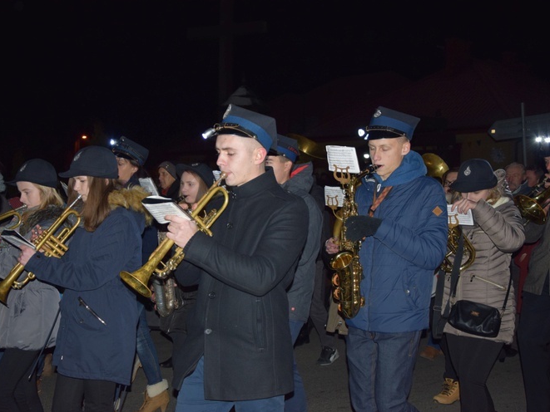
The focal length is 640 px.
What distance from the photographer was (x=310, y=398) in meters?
6.23

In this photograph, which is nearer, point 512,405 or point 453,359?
point 453,359

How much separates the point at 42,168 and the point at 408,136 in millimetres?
2768

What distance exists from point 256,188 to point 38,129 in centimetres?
1854

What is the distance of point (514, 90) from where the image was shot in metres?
26.4

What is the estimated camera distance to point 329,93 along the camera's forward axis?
37288 mm

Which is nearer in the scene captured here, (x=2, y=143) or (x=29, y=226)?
(x=29, y=226)

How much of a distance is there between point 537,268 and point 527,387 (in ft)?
3.28

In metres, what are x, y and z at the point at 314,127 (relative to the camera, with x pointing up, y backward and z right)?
(3.71, -30.43, 1.84)

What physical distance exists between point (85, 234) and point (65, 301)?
45cm

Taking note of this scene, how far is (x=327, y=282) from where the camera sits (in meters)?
9.05

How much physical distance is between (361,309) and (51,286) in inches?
86.7

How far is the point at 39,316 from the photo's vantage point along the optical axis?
443 cm

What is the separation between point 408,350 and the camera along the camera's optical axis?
403 cm

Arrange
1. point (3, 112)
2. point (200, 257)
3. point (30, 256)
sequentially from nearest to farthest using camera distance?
1. point (200, 257)
2. point (30, 256)
3. point (3, 112)

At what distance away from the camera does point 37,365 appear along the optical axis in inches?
178

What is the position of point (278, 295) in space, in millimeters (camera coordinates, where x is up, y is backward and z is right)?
(-459, -3307, 17)

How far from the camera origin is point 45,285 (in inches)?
179

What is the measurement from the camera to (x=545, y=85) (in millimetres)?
29158

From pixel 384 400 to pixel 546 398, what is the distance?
83.0 inches

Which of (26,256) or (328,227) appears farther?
(328,227)

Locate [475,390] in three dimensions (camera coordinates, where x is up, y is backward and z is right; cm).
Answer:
(-132, -462, 143)

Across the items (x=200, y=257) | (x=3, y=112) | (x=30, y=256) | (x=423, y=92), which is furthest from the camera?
(x=423, y=92)
